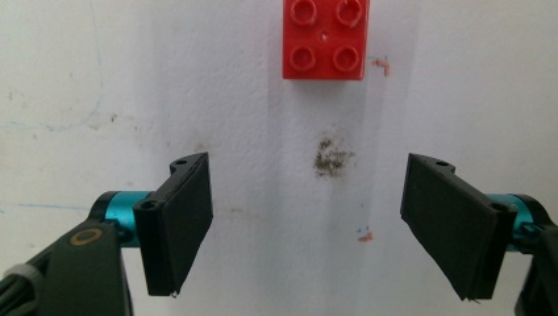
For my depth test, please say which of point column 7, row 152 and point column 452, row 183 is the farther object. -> point column 7, row 152
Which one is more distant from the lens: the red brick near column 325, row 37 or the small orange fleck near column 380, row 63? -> small orange fleck
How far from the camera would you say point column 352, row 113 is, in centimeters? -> 15.1
